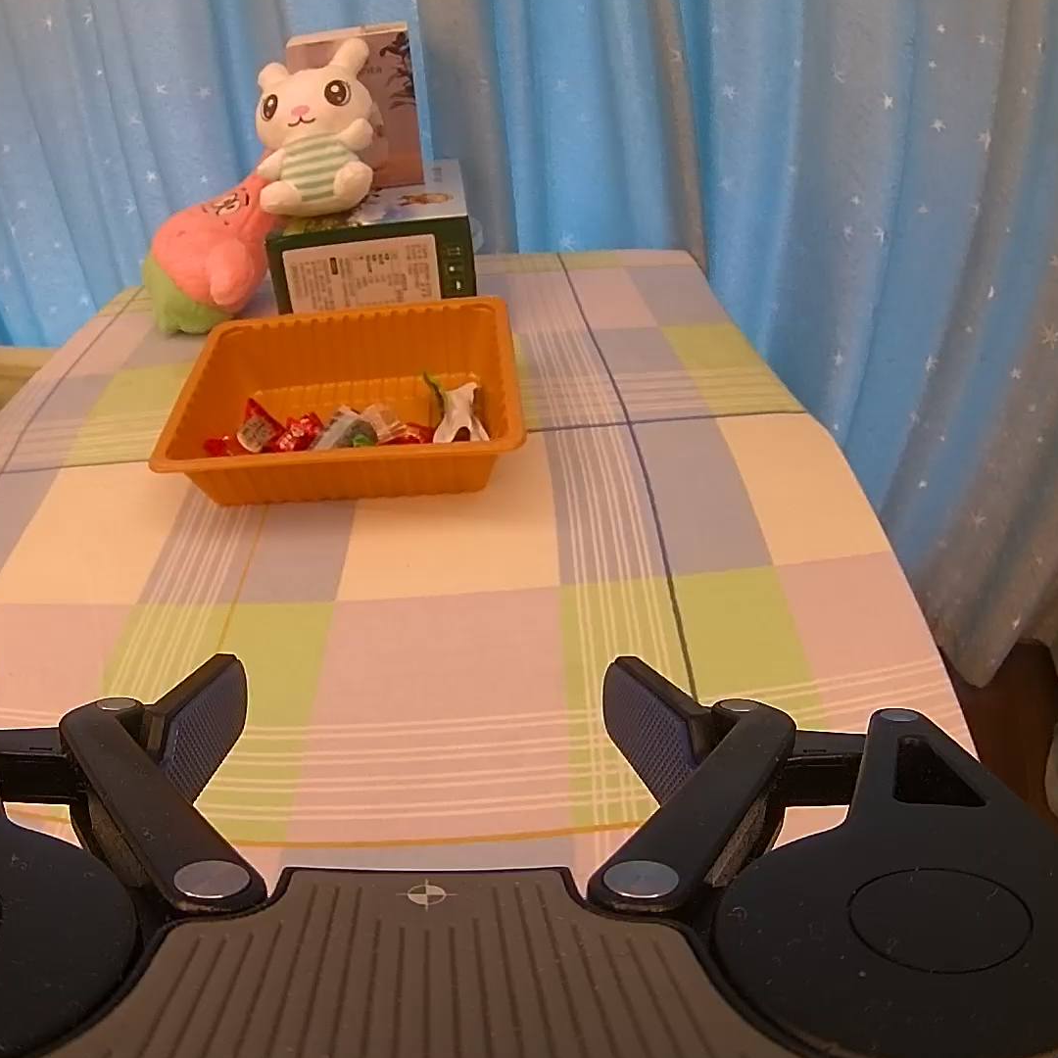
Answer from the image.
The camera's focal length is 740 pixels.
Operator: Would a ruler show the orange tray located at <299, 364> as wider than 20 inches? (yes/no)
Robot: no
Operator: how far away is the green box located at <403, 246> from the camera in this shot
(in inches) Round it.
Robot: Depth: 27 inches.
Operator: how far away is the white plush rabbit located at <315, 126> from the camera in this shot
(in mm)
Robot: Roughly 657 millimetres from the viewpoint.
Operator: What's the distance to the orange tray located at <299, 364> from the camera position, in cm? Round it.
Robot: Maybe 67 centimetres.
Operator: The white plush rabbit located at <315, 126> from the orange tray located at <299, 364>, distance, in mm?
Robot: About 243 millimetres apart.
